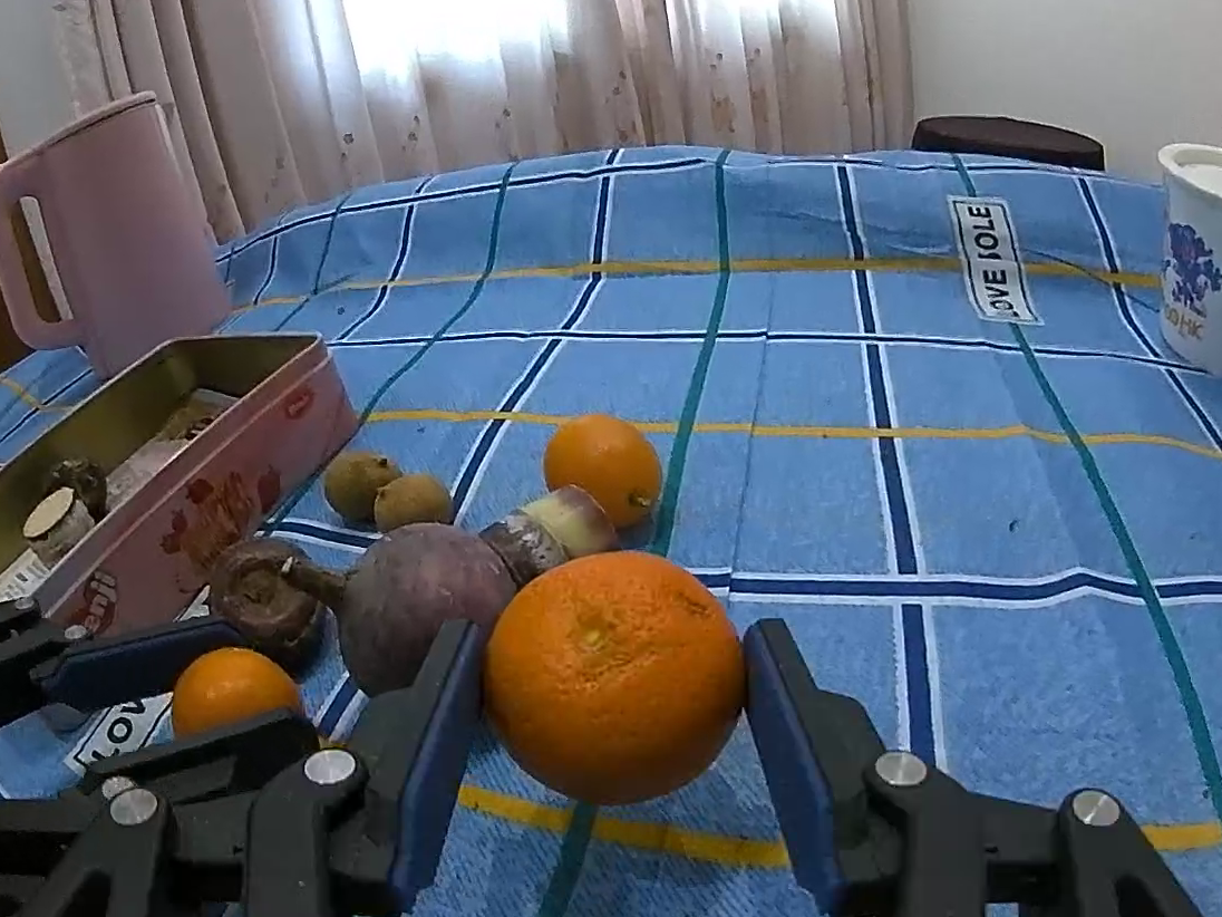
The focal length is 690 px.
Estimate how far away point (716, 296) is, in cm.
35.6
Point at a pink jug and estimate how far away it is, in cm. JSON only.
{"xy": [133, 245], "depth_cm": 41.9}
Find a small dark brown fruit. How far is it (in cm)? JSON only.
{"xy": [411, 498], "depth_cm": 22.0}
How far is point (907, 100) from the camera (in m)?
2.02
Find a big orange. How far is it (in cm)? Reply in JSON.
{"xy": [616, 658], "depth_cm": 10.4}
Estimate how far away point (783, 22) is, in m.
1.68
